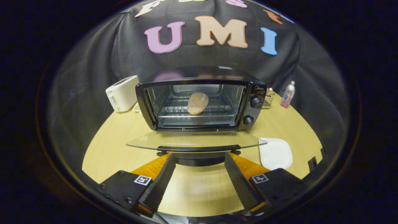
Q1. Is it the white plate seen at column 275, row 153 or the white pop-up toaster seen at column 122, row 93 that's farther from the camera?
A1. the white pop-up toaster

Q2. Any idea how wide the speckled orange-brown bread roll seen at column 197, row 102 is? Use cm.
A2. about 5.2 centimeters

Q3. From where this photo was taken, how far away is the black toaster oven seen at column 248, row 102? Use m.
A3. about 0.240 meters

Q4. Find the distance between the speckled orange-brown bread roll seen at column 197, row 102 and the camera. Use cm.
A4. about 26.9 centimeters

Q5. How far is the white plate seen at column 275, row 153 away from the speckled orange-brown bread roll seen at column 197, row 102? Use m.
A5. about 0.296 meters

